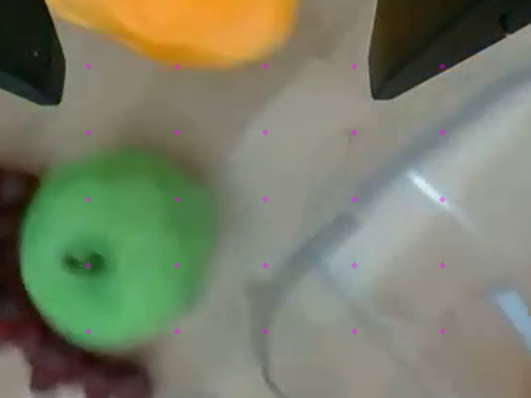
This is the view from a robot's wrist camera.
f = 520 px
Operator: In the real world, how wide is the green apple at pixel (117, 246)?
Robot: 75 millimeters
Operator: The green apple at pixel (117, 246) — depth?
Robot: 194 millimeters
